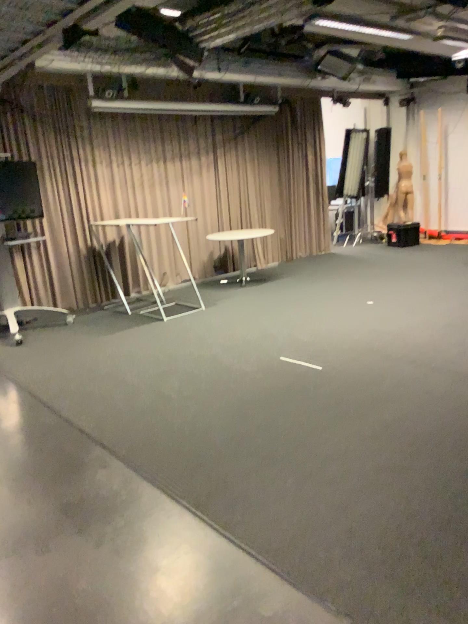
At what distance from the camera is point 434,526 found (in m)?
2.19

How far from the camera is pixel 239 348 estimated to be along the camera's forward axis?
4.70m

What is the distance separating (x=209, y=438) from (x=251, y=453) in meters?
0.31

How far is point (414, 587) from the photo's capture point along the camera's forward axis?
1.87m

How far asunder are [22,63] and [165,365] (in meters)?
2.55

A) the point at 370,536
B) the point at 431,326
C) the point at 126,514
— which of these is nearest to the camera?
the point at 370,536

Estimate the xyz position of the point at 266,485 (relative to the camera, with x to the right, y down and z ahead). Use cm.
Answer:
(16, 89, 256)

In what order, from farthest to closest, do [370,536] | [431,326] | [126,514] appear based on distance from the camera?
[431,326]
[126,514]
[370,536]

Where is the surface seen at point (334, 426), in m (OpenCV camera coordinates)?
(0.61, 0.73, 3.10)

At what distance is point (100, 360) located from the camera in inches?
180

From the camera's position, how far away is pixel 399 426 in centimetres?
303

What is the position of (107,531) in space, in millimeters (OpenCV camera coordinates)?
(-563, 1013, 2307)

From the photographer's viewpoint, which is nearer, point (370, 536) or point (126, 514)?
point (370, 536)

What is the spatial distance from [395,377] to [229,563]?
2.13m

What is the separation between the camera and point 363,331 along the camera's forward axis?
16.0 feet

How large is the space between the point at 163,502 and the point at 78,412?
1.32m

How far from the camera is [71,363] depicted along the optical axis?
178 inches

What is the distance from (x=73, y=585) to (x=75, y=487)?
2.35 feet

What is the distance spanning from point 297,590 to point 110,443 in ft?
5.12

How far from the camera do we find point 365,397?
347 centimetres

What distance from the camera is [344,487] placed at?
2496mm
